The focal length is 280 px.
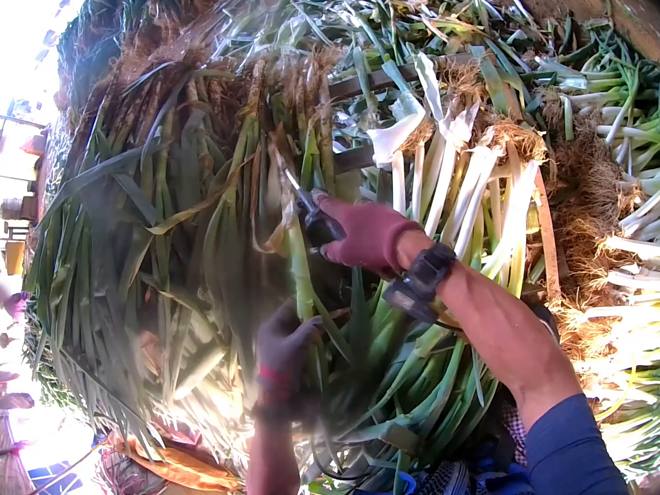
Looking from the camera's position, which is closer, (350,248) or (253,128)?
(350,248)

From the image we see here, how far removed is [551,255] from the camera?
1.244 feet

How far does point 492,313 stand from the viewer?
228 mm

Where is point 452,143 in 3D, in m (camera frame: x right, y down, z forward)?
(0.208, -0.173, 0.407)

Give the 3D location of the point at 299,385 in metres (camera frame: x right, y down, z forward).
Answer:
(-0.038, 0.182, 0.330)

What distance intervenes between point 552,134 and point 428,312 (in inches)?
26.79

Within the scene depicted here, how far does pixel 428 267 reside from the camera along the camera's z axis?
10.49 inches

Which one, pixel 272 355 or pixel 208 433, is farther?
pixel 208 433

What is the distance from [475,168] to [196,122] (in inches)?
20.74

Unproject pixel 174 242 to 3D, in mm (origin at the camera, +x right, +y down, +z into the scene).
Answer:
(-285, -9, 452)

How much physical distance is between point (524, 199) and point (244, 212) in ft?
1.573

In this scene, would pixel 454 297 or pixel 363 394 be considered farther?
pixel 363 394

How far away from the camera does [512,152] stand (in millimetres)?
393

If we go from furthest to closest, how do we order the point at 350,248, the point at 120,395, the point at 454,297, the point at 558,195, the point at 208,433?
the point at 558,195, the point at 208,433, the point at 120,395, the point at 350,248, the point at 454,297

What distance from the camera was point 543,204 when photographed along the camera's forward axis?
1.272ft

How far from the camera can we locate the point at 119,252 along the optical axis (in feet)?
1.291

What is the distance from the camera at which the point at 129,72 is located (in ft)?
4.710

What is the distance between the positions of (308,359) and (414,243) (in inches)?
7.95

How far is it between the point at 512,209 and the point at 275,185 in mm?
406

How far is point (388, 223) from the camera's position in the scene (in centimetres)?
30.6

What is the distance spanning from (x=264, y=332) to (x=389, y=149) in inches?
13.60

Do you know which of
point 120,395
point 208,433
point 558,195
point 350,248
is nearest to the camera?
point 350,248

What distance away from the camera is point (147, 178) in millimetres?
426
